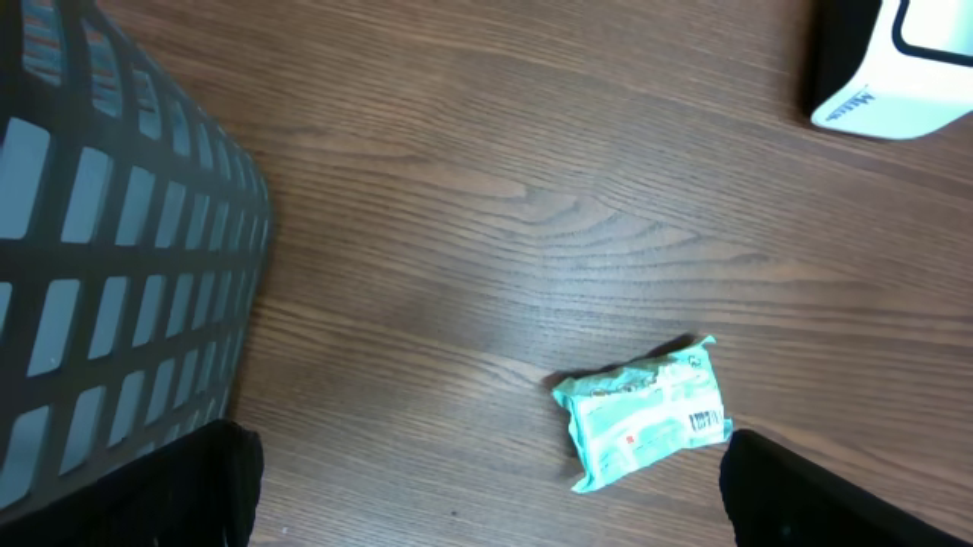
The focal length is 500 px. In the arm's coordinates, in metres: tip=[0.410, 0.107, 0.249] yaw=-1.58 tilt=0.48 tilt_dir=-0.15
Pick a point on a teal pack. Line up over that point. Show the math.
Teal pack: at (643, 407)
Spot straight below the gripper: (459, 330)
Error right in the picture ≈ 0.124 m
Error up in the picture ≈ -0.050 m
Picture right, in the arm's axes = (cos(yaw), sin(yaw)) = (cos(-1.58), sin(-1.58)) = (-0.009, -1.000)
Picture up, in the arm's axes = (-sin(yaw), cos(yaw)) = (1.000, -0.009)
Move = error right · picture right + error up · picture up = 0.124 · (-0.009, -1.000) + (-0.050) · (1.000, -0.009) = (-0.051, -0.124) m
New position = tip + move = (0.410, 0.107) + (-0.051, -0.124) = (0.359, -0.017) m
Distance to move = √((-0.051)² + (-0.124)²) = 0.134 m
Lined up before moving (within 0.02 m)? 0.134 ≥ 0.02, so no
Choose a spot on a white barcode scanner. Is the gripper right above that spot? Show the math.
White barcode scanner: at (893, 88)
Spot straight below the gripper: (459, 330)
Error right in the picture ≈ 0.270 m
Error up in the picture ≈ 0.158 m
Picture right, in the arm's axes = (cos(yaw), sin(yaw)) = (cos(-1.58), sin(-1.58)) = (-0.009, -1.000)
Picture up, in the arm's axes = (-sin(yaw), cos(yaw)) = (1.000, -0.009)
Move = error right · picture right + error up · picture up = 0.270 · (-0.009, -1.000) + 0.158 · (1.000, -0.009) = (0.156, -0.271) m
New position = tip + move = (0.410, 0.107) + (0.156, -0.271) = (0.566, -0.164) m
Distance to move = √(0.156² + (-0.271)²) = 0.313 m
Lined up (within 0.02 m)? 0.313 ≥ 0.02, so no
